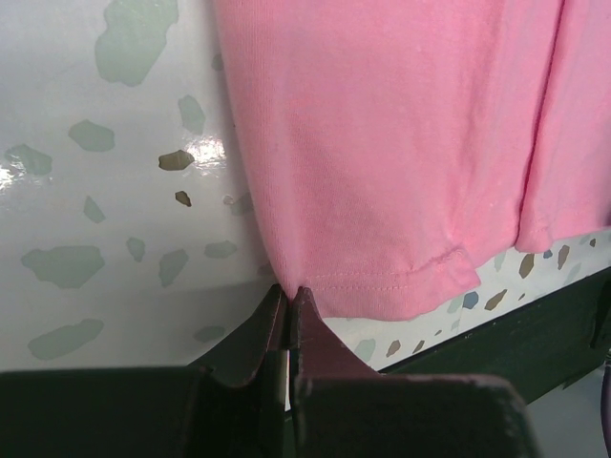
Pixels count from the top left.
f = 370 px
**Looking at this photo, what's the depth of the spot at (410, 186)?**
Approx. 152 mm.

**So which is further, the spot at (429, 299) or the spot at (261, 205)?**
The spot at (429, 299).

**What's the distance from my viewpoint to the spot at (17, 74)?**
Approx. 88 mm.

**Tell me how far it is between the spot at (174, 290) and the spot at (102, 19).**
Approx. 83 mm.

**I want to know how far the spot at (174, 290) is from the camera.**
Approx. 129 mm.

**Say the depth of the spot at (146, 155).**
Approx. 108 mm.

